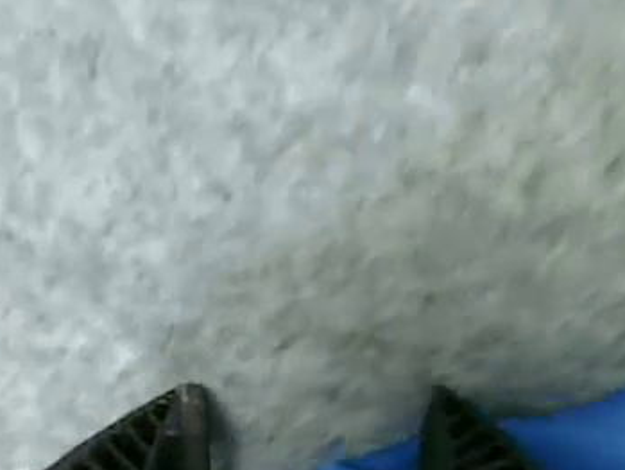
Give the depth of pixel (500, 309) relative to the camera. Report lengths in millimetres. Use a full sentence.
From the lens, pixel (500, 309) is about 128 millimetres away.
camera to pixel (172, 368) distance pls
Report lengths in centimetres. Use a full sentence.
The camera is separated from pixel (172, 368) by 12.5 centimetres.
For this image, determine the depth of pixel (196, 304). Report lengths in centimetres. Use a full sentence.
Looking through the camera, pixel (196, 304) is about 12.2 centimetres away.
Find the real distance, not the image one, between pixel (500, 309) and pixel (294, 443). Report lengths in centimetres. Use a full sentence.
Pixel (294, 443) lies at a distance from pixel (500, 309) of about 3.9 centimetres.
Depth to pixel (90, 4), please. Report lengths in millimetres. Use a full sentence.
The distance from the camera to pixel (90, 4) is 107 millimetres.
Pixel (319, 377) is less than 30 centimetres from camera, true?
yes
